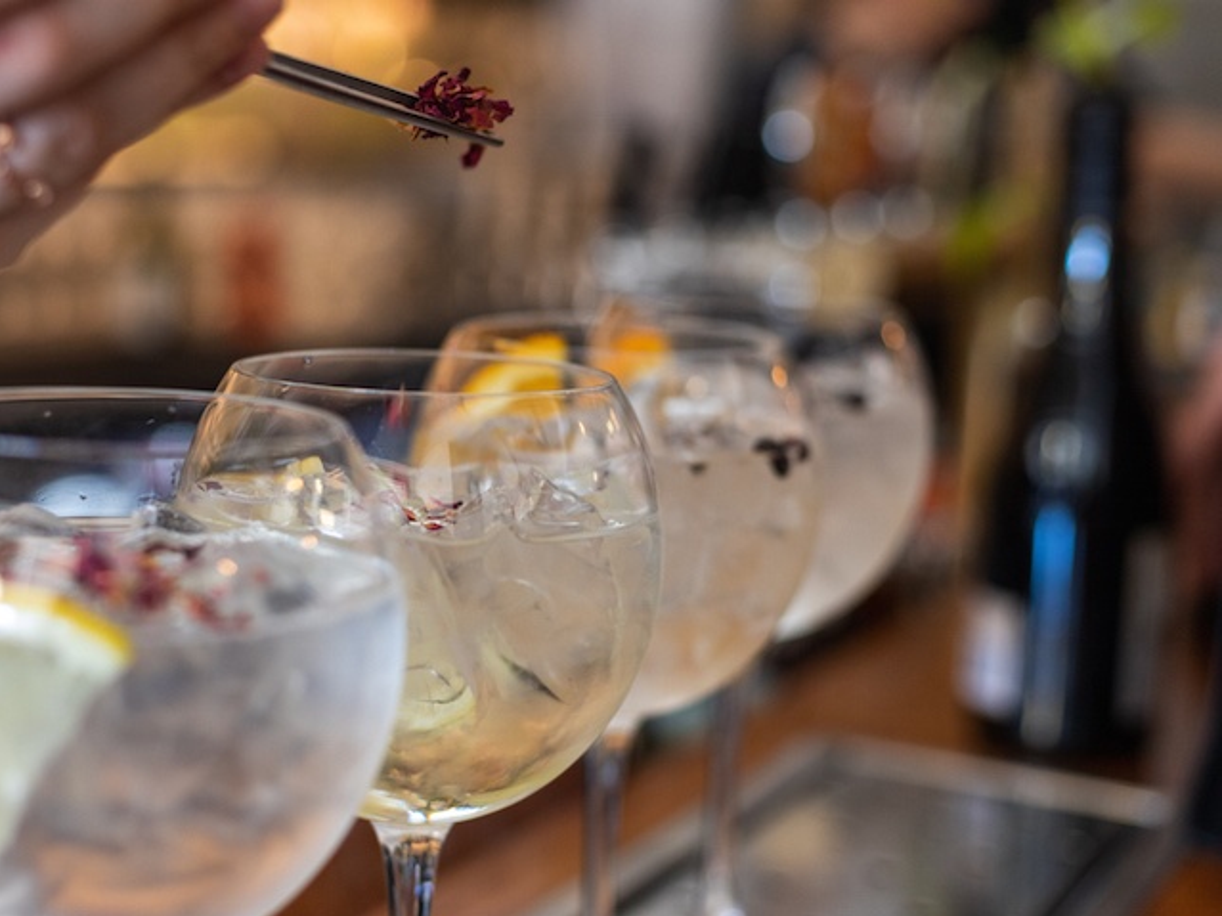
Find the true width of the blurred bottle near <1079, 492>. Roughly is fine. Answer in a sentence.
Edge to edge, the blurred bottle near <1079, 492> spans 3 inches.
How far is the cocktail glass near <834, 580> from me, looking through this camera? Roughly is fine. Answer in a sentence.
Looking through the camera, the cocktail glass near <834, 580> is about 32 inches away.
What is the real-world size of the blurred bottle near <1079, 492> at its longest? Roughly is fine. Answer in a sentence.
At full length, the blurred bottle near <1079, 492> measures close to 11 inches.
